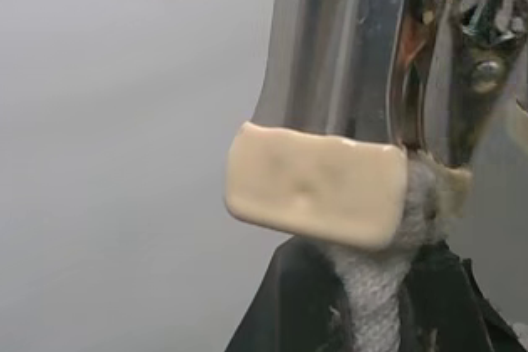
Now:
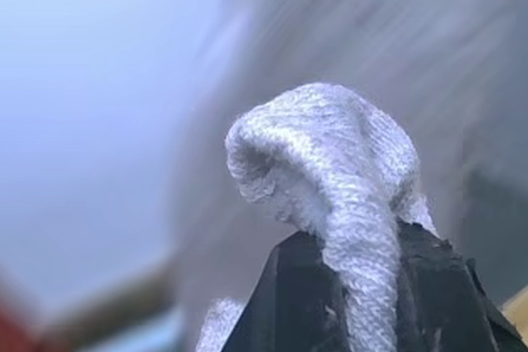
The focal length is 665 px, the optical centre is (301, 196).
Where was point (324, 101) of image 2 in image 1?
moved
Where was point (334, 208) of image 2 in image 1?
moved
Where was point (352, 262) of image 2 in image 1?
moved
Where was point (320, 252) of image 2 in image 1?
on the gripper
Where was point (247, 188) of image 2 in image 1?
moved
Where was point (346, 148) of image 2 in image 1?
moved
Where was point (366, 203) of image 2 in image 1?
moved
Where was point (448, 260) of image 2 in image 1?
on the gripper
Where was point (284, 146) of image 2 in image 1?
moved
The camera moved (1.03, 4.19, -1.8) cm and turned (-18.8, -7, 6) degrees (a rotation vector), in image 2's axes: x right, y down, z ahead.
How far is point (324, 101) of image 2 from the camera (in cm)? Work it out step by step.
In image 1: it moved, so can't triangulate
Depth ≈ 9.4 cm
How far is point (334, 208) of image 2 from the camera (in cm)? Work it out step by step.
In image 1: it moved, so can't triangulate
Depth ≈ 8.0 cm
